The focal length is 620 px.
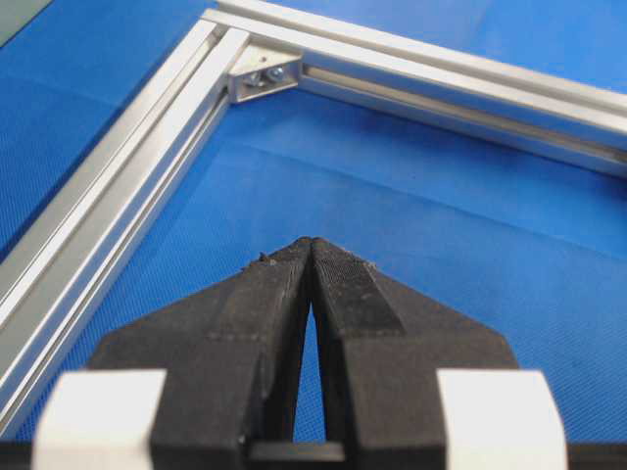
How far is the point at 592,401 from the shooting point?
23.9 centimetres

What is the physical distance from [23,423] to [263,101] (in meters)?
0.20

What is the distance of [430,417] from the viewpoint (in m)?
0.07

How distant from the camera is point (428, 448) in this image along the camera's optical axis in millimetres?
62

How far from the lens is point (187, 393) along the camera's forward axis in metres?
0.07

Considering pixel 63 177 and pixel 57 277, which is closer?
pixel 57 277

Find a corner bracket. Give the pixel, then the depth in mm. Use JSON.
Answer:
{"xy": [265, 73], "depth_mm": 339}

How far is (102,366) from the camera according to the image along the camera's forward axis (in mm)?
72

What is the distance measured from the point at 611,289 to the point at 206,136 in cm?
20.3

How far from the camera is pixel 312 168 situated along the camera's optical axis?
1.013 ft

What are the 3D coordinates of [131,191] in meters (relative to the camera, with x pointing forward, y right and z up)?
(0.260, -0.071, 0.016)

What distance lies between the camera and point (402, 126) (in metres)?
0.33

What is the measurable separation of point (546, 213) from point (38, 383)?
234 mm

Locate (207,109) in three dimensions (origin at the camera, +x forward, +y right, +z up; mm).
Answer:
(316, -48, 62)

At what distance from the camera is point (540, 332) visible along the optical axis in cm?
25.7

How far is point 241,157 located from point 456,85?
0.379ft

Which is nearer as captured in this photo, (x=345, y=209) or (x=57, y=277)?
(x=57, y=277)

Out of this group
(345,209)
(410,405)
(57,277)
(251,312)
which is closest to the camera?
(410,405)
